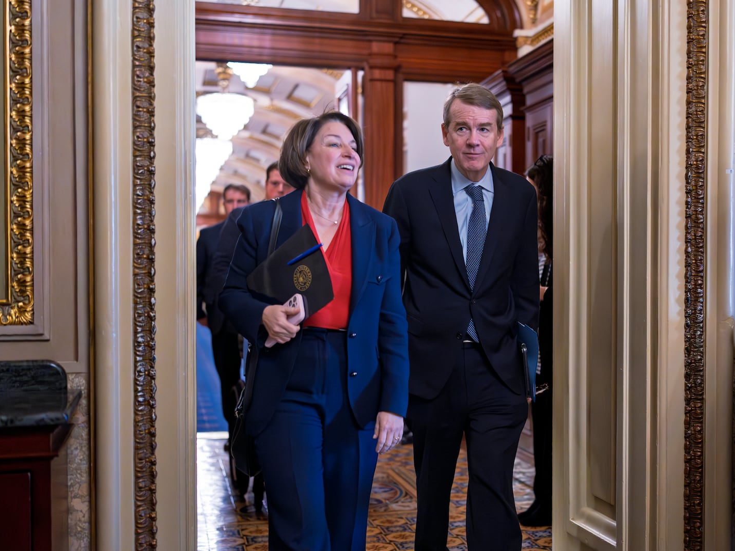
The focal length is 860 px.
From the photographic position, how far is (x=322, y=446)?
8.15 ft

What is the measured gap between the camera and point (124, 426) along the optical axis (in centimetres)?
241

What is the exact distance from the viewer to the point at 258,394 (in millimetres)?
2428

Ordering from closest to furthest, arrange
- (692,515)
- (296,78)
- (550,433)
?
(692,515)
(550,433)
(296,78)

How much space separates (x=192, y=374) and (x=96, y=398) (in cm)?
28

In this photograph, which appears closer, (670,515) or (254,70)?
(670,515)

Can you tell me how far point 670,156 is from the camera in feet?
9.70

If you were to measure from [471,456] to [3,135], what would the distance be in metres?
1.76

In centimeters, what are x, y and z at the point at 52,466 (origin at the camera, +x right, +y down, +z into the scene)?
(-68, 41, 186)

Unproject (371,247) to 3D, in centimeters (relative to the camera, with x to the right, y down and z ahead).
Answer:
(1, -8, 257)

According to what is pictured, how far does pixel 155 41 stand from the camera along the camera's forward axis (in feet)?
8.10

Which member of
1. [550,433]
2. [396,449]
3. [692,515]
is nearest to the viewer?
[692,515]

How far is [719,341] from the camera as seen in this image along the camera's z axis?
2.97 m

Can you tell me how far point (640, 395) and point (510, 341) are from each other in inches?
20.1

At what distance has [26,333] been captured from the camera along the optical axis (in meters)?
2.30

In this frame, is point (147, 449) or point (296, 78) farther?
point (296, 78)

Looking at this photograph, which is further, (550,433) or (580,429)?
(550,433)

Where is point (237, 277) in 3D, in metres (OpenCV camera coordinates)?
(-0.38, 0.01, 2.55)

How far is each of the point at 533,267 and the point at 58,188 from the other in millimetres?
1619

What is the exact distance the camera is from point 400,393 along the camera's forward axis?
2.54 m

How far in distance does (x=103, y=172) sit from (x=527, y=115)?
4.62m

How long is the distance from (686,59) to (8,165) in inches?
86.9

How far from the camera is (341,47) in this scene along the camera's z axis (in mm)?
7234
